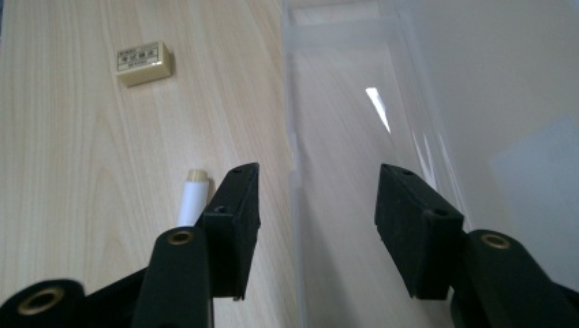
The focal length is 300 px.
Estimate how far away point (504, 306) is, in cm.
4.9
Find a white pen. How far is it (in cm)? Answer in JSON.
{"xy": [193, 198], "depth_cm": 15.0}
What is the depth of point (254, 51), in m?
0.202
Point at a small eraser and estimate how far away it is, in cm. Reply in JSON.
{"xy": [142, 63], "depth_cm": 18.9}
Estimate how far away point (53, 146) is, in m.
0.185
